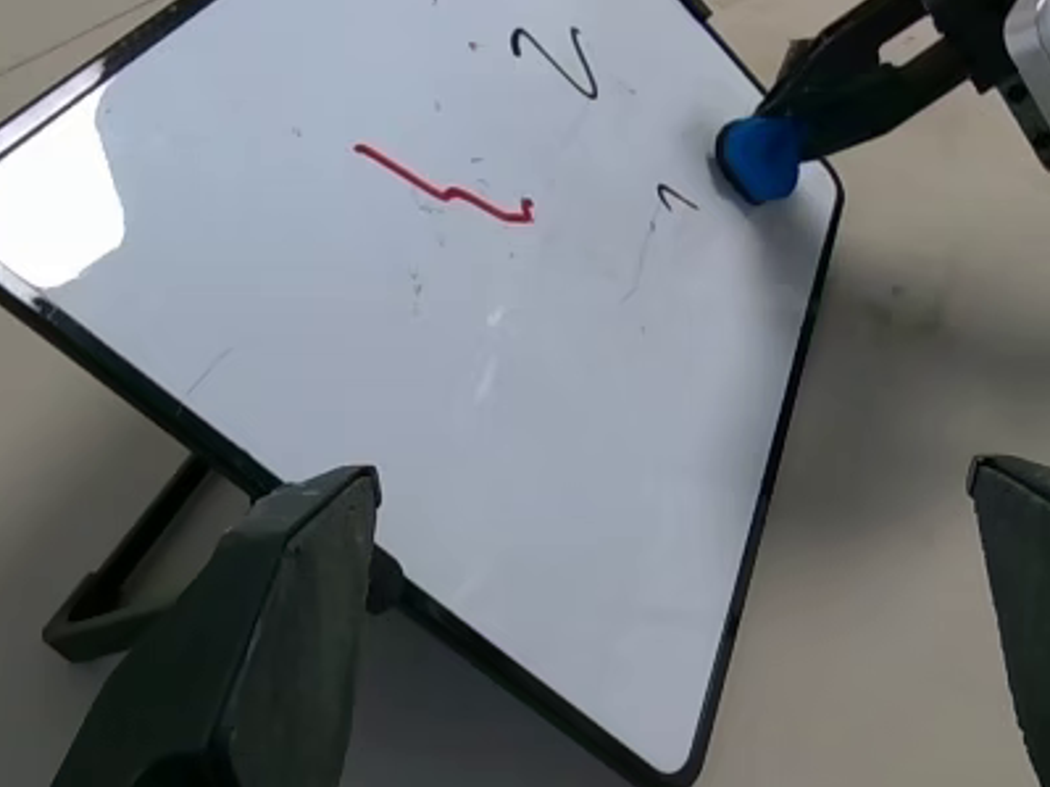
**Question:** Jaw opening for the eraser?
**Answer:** About 3.2 cm.

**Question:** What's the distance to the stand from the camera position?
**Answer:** About 26.7 cm.

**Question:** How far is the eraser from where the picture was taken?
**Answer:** About 37.7 cm.

